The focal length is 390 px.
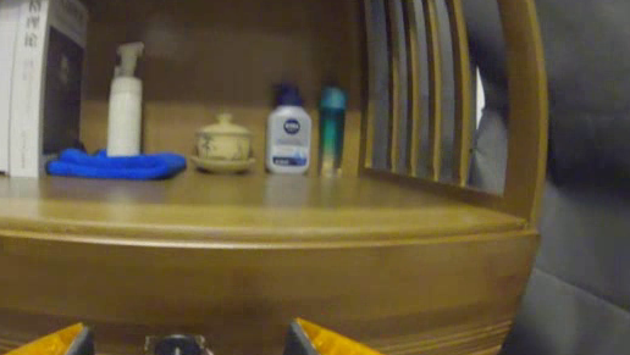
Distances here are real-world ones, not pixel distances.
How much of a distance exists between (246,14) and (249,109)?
169mm

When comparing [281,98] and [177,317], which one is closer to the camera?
[177,317]

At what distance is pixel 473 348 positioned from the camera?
0.271 m

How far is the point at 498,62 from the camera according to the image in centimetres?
91.2

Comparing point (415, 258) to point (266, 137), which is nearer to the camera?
point (415, 258)

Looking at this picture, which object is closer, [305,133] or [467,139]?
[467,139]

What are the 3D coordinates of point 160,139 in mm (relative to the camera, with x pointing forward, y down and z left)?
(528, -63, 218)

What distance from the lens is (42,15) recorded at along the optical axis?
1.023 ft

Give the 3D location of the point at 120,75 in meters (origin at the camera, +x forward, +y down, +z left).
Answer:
(0.470, -0.164, 0.256)

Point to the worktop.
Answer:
[186,201]

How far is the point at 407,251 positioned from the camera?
237 mm

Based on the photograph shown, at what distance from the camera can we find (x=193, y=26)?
517 mm

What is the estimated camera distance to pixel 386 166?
0.542m

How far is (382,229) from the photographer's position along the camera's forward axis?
0.798 feet

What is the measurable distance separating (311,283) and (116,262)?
0.362ft

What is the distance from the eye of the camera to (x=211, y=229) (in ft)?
0.698

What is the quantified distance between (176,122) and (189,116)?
22 mm

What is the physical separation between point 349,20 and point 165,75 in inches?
12.14
